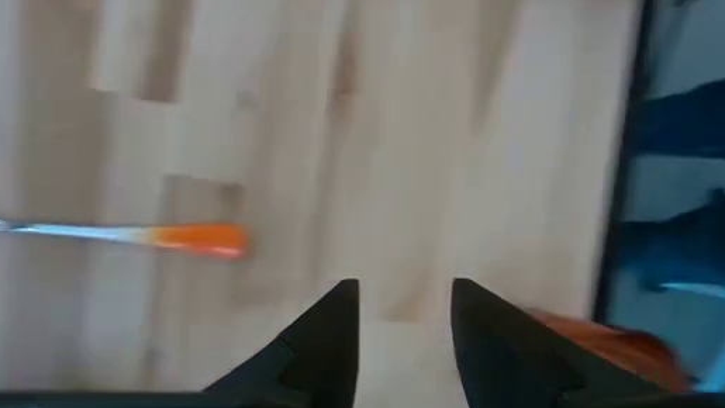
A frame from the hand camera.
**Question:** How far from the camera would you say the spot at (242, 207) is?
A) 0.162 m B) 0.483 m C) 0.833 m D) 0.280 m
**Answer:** D

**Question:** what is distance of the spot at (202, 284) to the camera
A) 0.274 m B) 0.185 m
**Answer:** A

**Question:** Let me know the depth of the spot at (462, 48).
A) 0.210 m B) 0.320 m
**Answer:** B

